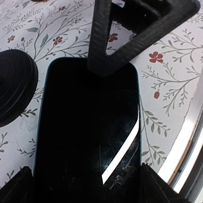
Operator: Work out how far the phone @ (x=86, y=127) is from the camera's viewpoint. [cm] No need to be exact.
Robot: I'd estimate 10 cm.
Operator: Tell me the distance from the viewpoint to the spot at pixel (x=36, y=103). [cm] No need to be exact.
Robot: Somewhere near 16 cm.
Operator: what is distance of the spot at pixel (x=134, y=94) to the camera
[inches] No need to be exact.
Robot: That's 4 in.
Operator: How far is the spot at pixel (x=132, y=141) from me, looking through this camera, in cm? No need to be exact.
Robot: 10 cm from the camera.
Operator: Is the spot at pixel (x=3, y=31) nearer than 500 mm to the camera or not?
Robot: yes
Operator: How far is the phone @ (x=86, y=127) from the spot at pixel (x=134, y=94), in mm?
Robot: approx 42 mm
